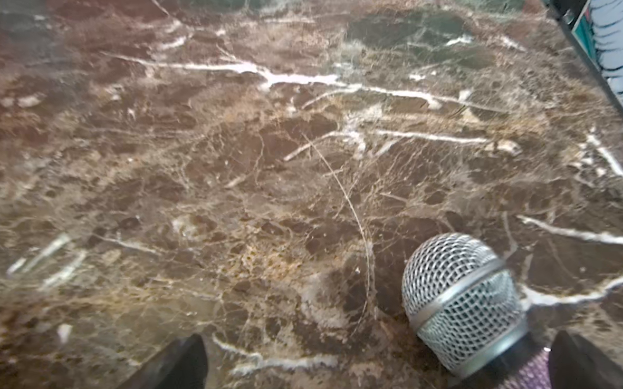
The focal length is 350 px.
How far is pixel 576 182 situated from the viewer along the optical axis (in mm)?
220

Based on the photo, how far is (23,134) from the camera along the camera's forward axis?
0.879ft

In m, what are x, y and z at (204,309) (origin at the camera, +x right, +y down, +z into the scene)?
(-0.051, 0.053, 0.197)

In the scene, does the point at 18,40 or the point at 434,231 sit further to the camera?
the point at 18,40

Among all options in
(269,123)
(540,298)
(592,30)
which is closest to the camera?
(540,298)

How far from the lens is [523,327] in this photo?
13.9cm

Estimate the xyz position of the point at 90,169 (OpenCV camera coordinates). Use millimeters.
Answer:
(-136, -17, 249)

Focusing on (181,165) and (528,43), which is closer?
(181,165)

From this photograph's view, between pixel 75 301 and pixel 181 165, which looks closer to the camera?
pixel 75 301

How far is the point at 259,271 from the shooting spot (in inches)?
8.07

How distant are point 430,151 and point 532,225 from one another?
80mm

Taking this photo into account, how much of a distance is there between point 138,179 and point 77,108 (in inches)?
3.30

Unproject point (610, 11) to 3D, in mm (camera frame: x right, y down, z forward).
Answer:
(342, -195, 338)

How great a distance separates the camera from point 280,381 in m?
0.176

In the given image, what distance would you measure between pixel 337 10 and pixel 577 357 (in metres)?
0.343

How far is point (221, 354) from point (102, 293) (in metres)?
0.070

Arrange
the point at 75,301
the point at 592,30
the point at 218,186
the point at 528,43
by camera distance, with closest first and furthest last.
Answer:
the point at 75,301, the point at 218,186, the point at 528,43, the point at 592,30

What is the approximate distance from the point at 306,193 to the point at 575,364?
0.554 ft

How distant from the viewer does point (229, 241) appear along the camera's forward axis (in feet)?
0.708

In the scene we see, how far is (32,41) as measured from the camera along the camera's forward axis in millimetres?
323

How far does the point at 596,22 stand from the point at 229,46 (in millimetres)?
420

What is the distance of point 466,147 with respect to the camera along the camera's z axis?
9.54 inches

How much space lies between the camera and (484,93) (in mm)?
272
